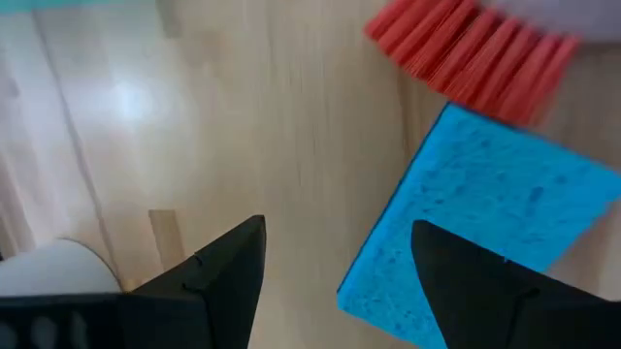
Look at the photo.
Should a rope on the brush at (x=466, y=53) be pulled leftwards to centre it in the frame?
yes
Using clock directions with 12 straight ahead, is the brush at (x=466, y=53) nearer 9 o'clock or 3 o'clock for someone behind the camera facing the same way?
3 o'clock
